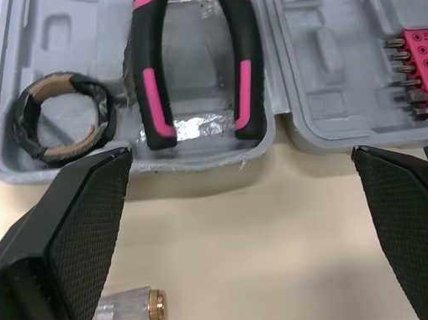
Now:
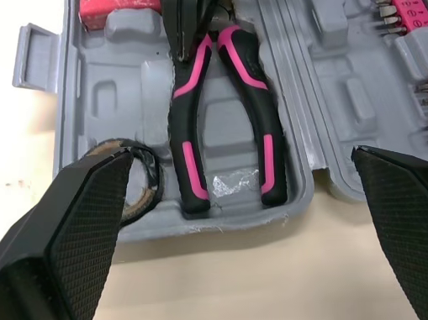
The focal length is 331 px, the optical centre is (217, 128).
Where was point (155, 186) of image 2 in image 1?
[105, 123]
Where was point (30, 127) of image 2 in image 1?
out of view
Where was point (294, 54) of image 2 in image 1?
[265, 0]
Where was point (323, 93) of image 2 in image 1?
[292, 40]
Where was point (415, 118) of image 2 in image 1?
[383, 72]
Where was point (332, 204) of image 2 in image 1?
[294, 153]
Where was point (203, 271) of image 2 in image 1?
[153, 217]
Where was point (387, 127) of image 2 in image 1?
[354, 78]
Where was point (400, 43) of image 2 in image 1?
out of view
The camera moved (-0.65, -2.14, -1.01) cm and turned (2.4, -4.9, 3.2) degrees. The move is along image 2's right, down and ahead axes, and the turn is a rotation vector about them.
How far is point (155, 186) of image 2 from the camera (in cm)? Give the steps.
Same point in image 1: (105, 123)
Lens distortion: small
Corrected for the turn = (105, 123) rotated by (-2.4, 4.9, -3.2) degrees = (136, 142)
Shift in y = 142 - 186 = -44 px
Pixels from centre = 142 - 128 = 14 px
Depth = (focal length * move down - pixels from centre * move ahead) / shift = (331 * (-2.14) - 14 * (-1.01)) / (-44) = (-708.34 - (-14.14)) / (-44) = -694.2 / (-44) = 15.8 cm
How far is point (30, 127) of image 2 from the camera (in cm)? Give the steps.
Same point in image 1: out of view, so can't triangulate
Depth by eye ≈ 20.7 cm
